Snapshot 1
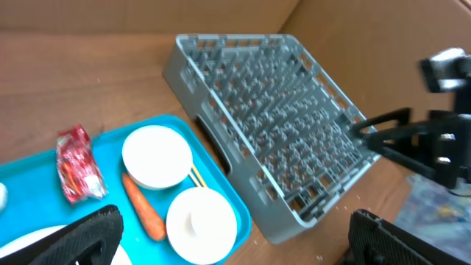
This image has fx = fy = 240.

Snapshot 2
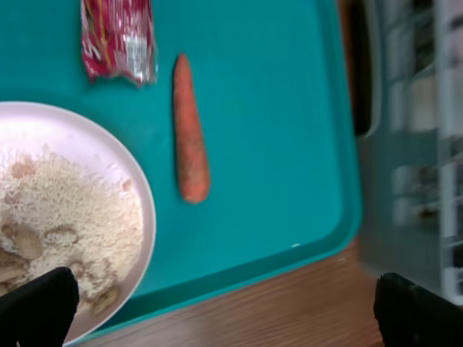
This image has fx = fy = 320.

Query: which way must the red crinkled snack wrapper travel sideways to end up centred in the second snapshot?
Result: right
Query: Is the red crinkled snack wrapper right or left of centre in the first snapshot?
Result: left
